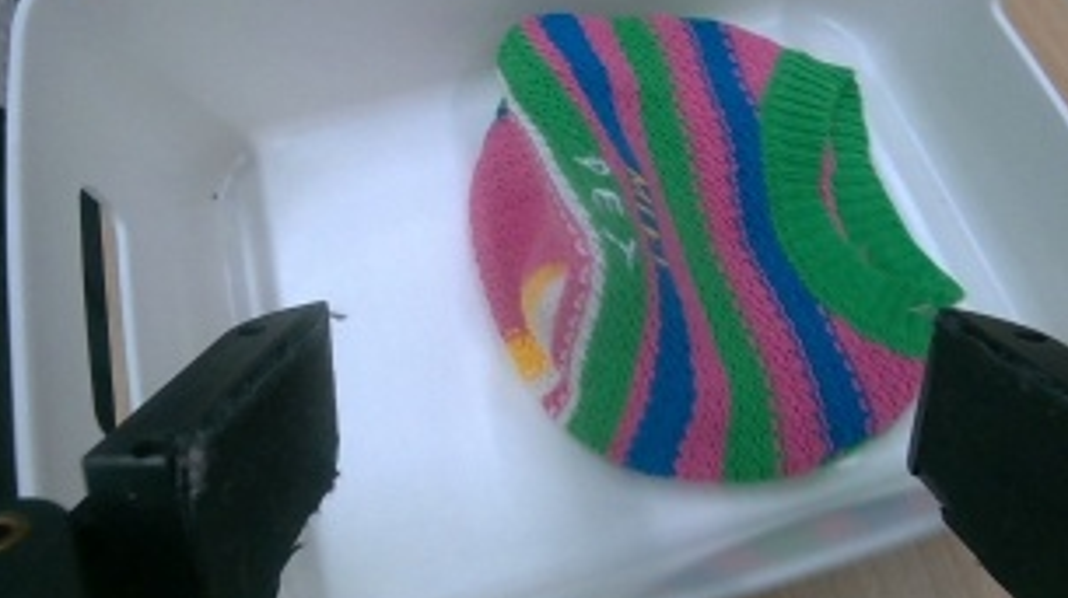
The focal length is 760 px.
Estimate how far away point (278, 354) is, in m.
0.082
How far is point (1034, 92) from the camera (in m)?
0.230
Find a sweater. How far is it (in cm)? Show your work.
Pixel: (702, 236)
Edges: (472, 244), (928, 256)
Size in pixels = sqrt((928 - 472)^2 + (256 - 244)^2) = 456 px
Actual size: about 15.2 cm
Depth = focal length * actual size / size in pixels = 760 * 15.2 / 456 = 25.3 cm
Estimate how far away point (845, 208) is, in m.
0.258
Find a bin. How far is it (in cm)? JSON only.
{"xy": [138, 89], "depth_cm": 23.0}
